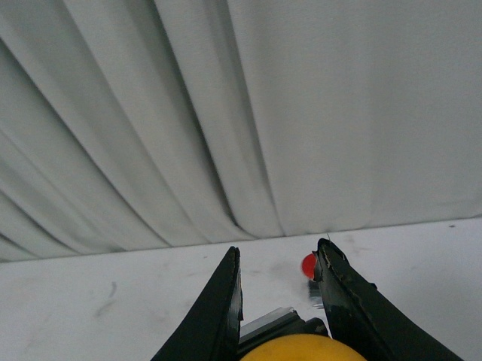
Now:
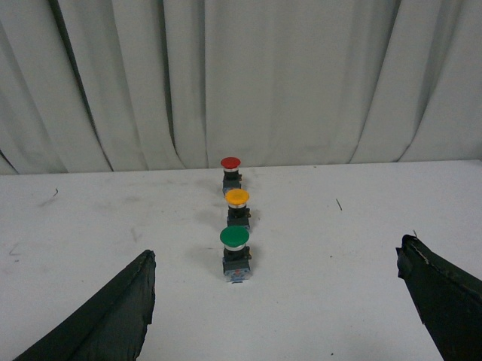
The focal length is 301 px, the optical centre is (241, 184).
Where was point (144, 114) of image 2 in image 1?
[188, 195]
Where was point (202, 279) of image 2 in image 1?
out of view
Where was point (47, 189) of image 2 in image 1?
[104, 281]
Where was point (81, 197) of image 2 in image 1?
[137, 298]
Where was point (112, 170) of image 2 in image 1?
[170, 246]
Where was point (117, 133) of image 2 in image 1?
[163, 214]
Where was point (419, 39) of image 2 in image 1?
out of view
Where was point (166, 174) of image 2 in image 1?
hidden
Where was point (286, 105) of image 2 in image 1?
[399, 154]
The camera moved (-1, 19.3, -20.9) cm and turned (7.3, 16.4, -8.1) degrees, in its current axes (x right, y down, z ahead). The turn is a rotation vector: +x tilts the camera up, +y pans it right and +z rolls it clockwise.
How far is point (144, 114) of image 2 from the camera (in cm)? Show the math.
Same point in image 1: (188, 195)
Lens distortion: small
With the camera's turn undone = (188, 195) rotated by (-7.3, -16.4, 8.1) degrees = (86, 222)
Shift in y = 222 − 114 = 108 px
Pixels from centre = 222 − 184 = 38 px
Depth = (focal length × move down − pixels from centre × move ahead) / shift = (301 × 19.3 − 38 × (-20.9)) / 108 = (5809.3 − (-794.2)) / 108 = 6603.5 / 108 = 61.1 cm
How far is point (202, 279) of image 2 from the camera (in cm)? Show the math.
Same point in image 1: out of view, so can't triangulate
Depth ≈ 43.0 cm
